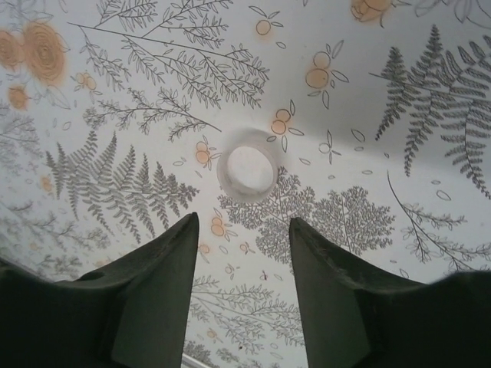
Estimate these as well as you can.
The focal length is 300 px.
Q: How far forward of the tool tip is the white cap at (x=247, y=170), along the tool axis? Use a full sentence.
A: In the gripper's forward direction, the gap from the tips to the white cap at (x=247, y=170) measures 61 millimetres.
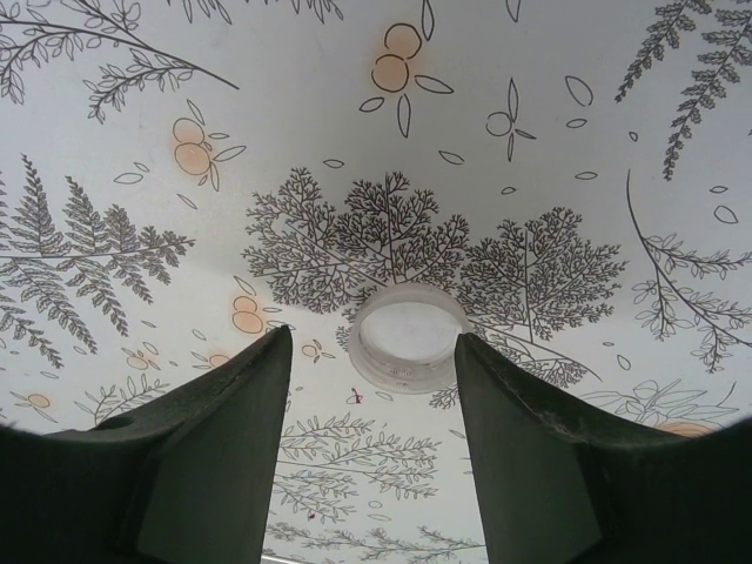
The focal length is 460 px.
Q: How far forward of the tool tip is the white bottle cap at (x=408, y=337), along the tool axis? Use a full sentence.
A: In the gripper's forward direction, the gap from the tips to the white bottle cap at (x=408, y=337) measures 9 millimetres.
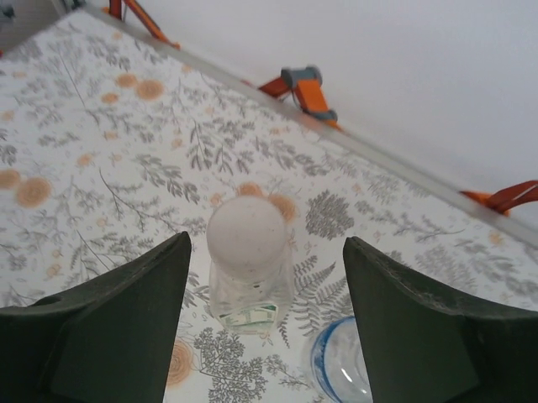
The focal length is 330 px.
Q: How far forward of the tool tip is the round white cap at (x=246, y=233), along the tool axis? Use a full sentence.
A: In the gripper's forward direction, the gap from the tips to the round white cap at (x=246, y=233) measures 9 millimetres.
